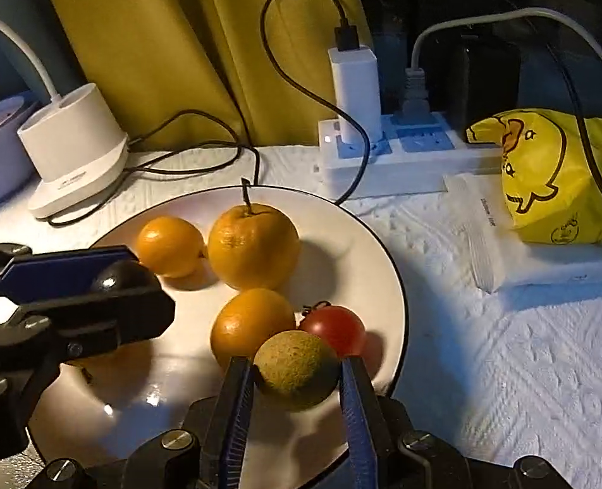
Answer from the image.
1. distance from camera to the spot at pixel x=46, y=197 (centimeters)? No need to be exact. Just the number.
29
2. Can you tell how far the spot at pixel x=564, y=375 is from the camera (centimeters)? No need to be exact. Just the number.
14
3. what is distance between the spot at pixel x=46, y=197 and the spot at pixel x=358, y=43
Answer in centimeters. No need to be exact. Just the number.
28
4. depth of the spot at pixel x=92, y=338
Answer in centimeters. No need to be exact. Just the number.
10
